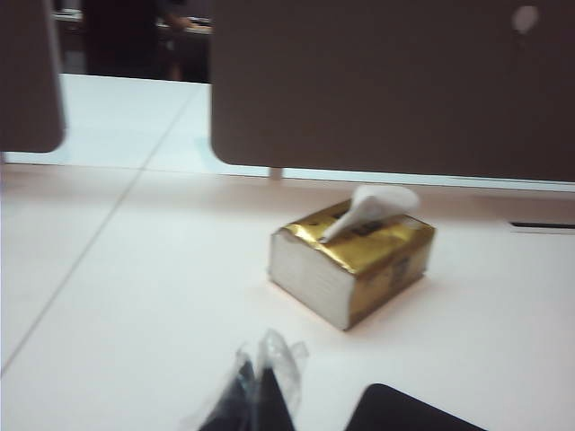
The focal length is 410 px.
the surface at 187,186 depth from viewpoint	57.9cm
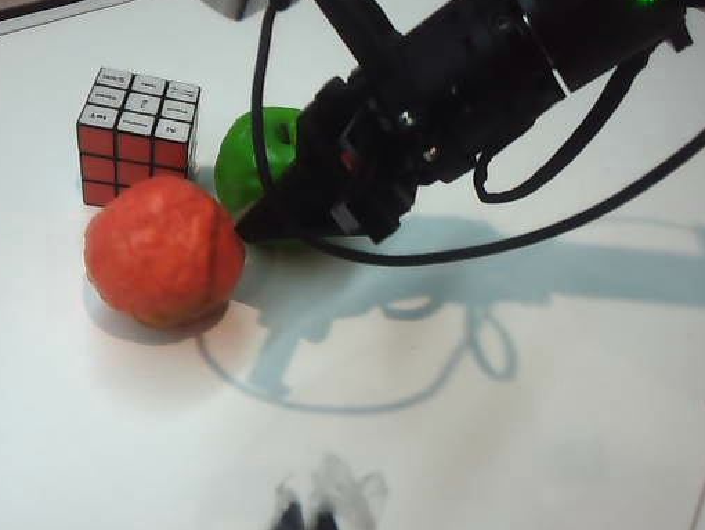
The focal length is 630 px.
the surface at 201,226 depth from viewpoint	29.9cm
